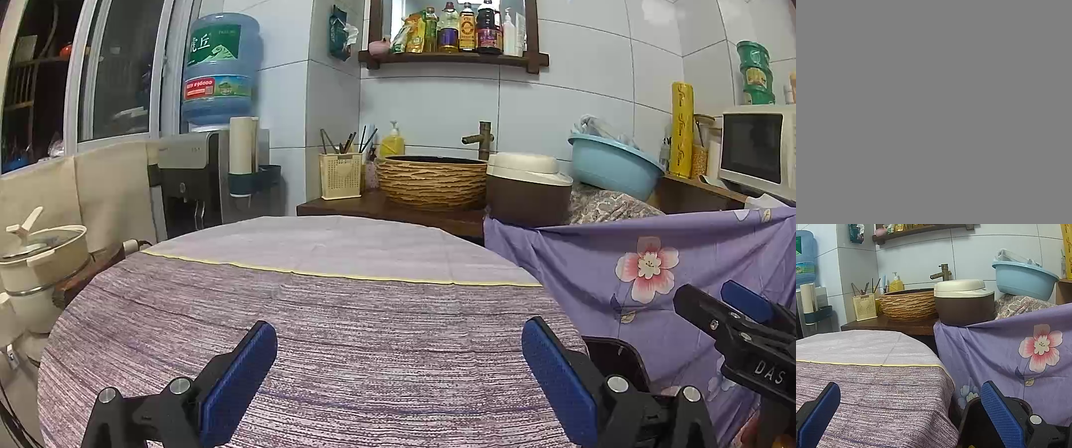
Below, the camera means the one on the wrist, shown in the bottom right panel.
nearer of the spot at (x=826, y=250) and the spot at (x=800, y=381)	the spot at (x=800, y=381)
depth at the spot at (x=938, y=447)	26.7 centimeters
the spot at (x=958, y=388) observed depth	72.6 centimeters
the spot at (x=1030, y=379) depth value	52.3 centimeters
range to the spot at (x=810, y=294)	76.0 centimeters
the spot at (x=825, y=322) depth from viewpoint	92.7 centimeters
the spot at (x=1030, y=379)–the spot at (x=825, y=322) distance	109.6 centimeters
